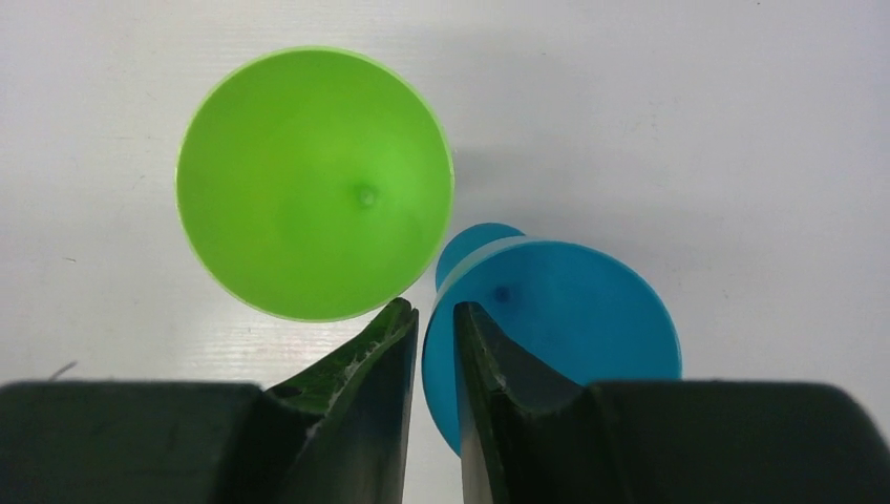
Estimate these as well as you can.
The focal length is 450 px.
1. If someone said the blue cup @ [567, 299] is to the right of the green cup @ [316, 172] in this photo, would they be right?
Yes.
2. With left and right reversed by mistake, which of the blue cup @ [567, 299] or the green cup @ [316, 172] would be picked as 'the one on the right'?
The green cup.
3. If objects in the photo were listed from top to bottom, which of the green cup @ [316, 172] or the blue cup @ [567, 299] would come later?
The blue cup.
